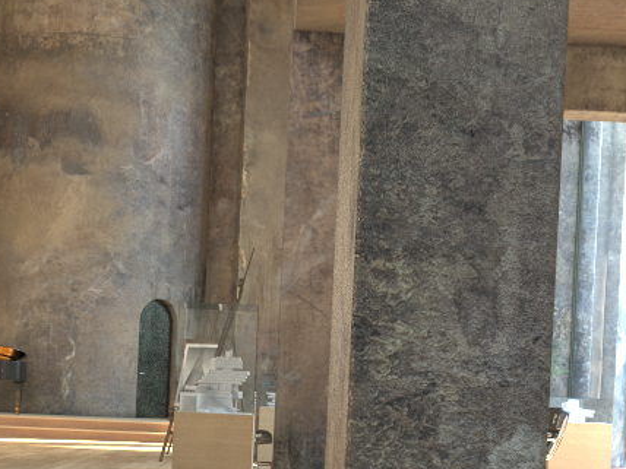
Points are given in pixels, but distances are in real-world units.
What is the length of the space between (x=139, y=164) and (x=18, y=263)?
2.93 meters

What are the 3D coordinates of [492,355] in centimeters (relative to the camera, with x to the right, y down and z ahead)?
(40, 27, 283)

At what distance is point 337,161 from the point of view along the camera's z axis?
1069 centimetres

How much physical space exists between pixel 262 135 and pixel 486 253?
49.2ft

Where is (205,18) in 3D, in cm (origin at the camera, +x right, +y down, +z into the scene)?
(-211, -417, 2604)

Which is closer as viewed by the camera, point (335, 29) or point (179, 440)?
point (179, 440)

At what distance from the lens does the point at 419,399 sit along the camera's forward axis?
2813 millimetres

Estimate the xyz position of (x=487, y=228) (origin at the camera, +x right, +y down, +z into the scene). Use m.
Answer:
(0.38, -0.01, 2.87)

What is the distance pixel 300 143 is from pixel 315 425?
231cm

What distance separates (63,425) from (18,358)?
2.13m

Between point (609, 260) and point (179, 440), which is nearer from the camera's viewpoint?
point (179, 440)

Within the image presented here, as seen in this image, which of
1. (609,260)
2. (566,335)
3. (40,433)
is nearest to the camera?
(566,335)

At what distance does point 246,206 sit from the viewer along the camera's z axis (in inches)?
695

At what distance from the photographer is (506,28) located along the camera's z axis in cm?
292

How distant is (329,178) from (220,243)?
1551 cm

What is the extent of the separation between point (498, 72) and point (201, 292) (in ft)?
75.3

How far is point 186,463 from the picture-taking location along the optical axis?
9.44m

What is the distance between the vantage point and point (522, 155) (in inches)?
114

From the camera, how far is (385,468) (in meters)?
2.79

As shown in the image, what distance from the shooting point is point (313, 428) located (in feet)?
34.2

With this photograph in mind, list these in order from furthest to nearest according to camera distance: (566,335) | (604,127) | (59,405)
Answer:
(604,127)
(59,405)
(566,335)

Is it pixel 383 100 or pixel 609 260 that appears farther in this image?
pixel 609 260

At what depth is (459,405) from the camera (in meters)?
2.81
